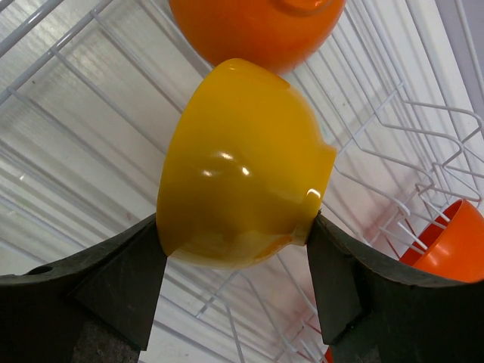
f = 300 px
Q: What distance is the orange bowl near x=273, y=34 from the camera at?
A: 15.9 cm
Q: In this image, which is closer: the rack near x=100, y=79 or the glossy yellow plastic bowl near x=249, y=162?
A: The glossy yellow plastic bowl
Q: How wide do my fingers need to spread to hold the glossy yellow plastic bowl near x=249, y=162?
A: 6.8 cm
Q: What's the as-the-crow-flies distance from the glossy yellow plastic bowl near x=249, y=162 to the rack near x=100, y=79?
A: 13.2 cm
